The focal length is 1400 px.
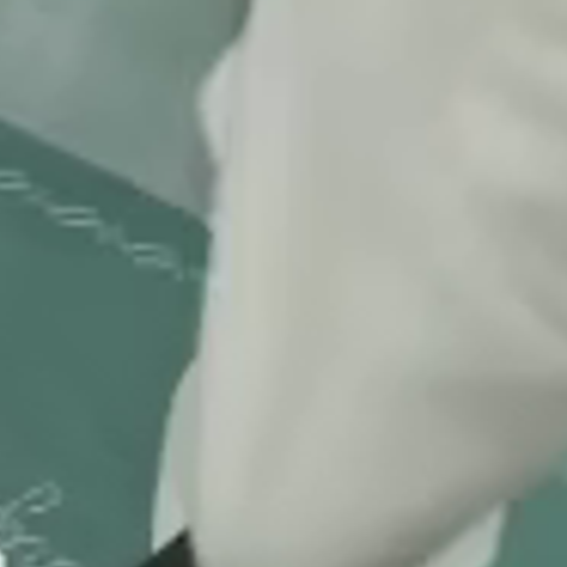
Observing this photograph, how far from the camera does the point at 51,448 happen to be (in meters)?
0.517

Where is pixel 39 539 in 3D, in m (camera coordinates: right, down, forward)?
(-0.092, 0.097, 0.523)

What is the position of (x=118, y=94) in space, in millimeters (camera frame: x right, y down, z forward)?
(-57, -66, 484)

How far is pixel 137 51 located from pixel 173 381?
0.114 metres

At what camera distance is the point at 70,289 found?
0.504m

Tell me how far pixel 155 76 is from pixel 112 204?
4.8 cm

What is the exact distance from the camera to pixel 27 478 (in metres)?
0.524

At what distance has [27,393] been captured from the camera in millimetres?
520

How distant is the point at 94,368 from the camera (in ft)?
1.648

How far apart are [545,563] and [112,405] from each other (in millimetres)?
164

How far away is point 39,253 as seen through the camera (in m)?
0.509

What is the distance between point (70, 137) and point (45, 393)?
9.6 centimetres

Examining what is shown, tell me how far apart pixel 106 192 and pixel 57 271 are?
37 millimetres

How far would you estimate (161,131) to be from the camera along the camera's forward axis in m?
0.476

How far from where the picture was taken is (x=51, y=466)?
0.518m

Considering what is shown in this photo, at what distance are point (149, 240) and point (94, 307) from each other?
35 millimetres

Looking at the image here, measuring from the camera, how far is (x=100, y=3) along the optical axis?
0.483 m

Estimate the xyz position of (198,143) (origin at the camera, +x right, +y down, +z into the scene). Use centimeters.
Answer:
(-2.9, -4.7, 46.9)
